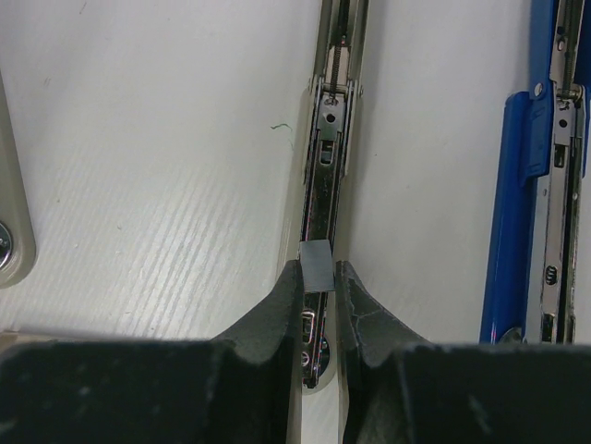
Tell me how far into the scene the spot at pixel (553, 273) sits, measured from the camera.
6.7 in.
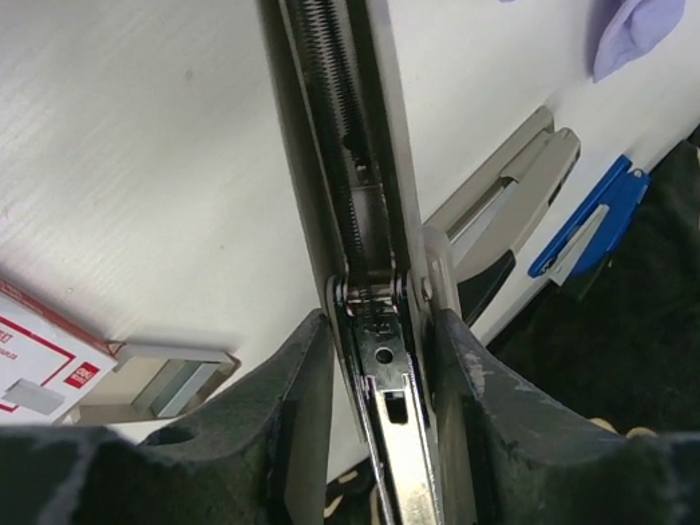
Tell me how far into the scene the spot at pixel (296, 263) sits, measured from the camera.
11.3 in.
